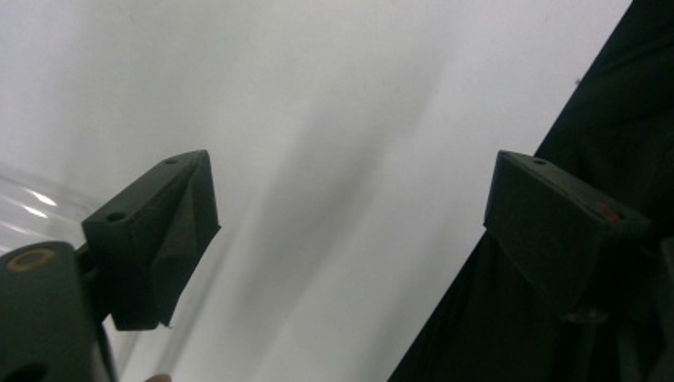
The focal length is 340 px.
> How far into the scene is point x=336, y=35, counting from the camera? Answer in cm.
I'd estimate 12.7 centimeters.
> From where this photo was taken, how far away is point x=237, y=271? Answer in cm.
Around 15.4 centimeters.
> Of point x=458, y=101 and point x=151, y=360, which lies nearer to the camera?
Point x=458, y=101, I think.
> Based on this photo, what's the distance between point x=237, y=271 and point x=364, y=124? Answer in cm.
Looks like 8.5 centimeters.
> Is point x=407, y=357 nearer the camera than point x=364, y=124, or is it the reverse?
It's point x=364, y=124.
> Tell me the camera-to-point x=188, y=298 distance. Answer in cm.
It's 15.5 centimeters away.
